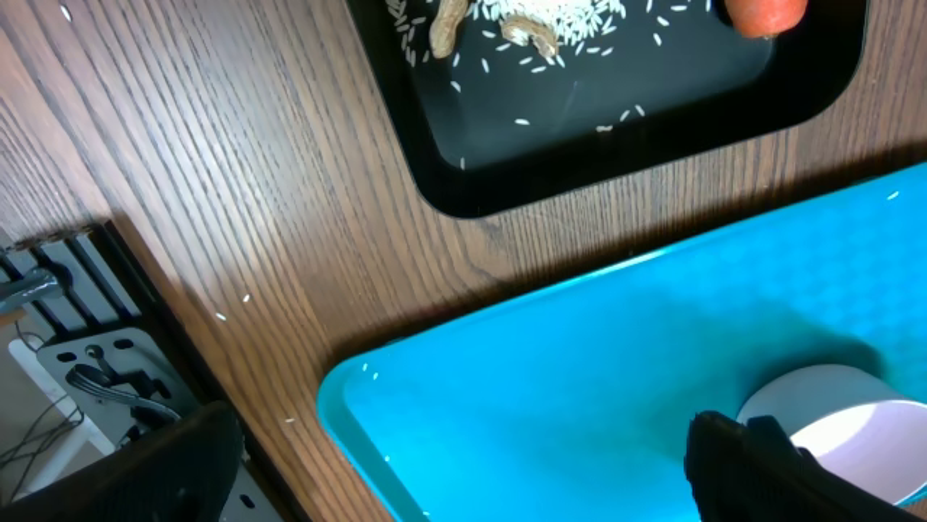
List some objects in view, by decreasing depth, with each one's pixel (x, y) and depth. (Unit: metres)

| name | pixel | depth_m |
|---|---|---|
| white cup | [862, 431] | 0.338 |
| blue tray | [574, 399] | 0.324 |
| black tray | [491, 132] | 0.233 |

